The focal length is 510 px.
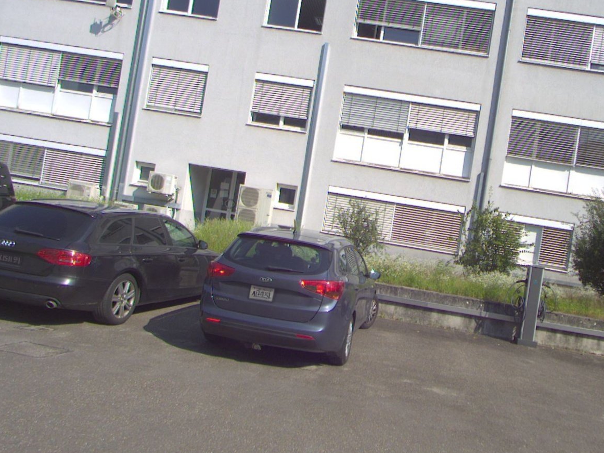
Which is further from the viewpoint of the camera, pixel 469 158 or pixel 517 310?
pixel 469 158

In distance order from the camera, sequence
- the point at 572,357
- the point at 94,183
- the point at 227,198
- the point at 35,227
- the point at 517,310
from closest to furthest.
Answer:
the point at 35,227
the point at 572,357
the point at 517,310
the point at 94,183
the point at 227,198

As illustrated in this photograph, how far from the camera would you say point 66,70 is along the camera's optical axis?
1820 cm

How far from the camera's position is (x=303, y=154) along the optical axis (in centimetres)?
1628

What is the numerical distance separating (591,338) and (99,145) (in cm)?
1536

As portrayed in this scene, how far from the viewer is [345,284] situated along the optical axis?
5.85 m

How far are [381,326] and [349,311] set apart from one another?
3391mm

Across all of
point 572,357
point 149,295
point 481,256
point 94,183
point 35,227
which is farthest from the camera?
point 94,183

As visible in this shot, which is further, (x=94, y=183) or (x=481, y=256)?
(x=94, y=183)

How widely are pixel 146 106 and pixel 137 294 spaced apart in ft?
38.5

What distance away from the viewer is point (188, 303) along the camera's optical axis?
8.95 metres

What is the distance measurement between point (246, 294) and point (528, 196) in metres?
11.8

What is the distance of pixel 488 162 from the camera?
15.0 meters

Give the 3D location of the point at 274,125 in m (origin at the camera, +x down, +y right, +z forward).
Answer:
(-3.09, -0.81, 16.65)

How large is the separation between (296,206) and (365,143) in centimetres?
287

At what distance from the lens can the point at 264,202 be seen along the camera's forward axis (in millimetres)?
15872

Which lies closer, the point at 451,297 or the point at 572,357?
the point at 572,357

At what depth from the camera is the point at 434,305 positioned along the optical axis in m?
9.95

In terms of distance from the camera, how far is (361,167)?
15.9 m

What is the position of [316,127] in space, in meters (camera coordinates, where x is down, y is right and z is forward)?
(-2.99, 0.50, 16.19)

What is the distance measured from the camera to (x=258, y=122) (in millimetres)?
16740

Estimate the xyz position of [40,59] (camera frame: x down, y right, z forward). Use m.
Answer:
(-5.27, -8.41, 18.29)

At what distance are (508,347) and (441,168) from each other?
25.6 feet
